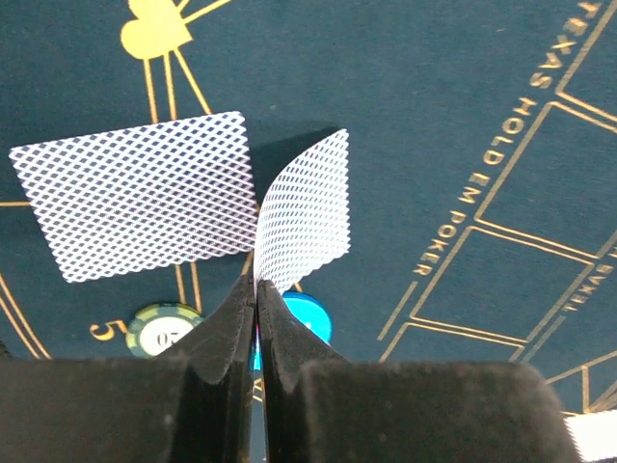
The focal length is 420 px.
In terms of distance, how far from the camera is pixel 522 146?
0.20 metres

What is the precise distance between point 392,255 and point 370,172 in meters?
0.05

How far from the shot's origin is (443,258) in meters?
0.22

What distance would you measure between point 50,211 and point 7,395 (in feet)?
0.49

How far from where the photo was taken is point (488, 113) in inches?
7.26

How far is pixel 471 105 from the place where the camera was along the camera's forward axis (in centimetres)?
18.1

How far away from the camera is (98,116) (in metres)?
0.14

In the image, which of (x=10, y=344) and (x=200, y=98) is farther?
(x=10, y=344)

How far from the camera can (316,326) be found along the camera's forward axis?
21.2 centimetres

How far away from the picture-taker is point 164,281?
0.605ft

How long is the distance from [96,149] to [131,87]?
0.089 feet

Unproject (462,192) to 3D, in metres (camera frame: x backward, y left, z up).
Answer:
(-0.201, -0.070, 0.018)

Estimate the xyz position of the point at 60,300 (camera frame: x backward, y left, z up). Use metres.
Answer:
(-0.176, 0.112, -0.031)

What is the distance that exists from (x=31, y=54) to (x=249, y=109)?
0.08 metres

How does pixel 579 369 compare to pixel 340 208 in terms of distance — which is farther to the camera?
pixel 579 369

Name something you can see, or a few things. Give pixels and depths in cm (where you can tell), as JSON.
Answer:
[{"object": "blue-backed card", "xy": [305, 207], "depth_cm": 17.1}, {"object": "blue chip", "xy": [309, 313]}, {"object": "green-edged chip", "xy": [163, 328], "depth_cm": 19.3}]

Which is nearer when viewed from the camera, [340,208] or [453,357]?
[340,208]

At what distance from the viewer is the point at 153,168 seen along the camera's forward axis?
15.8cm
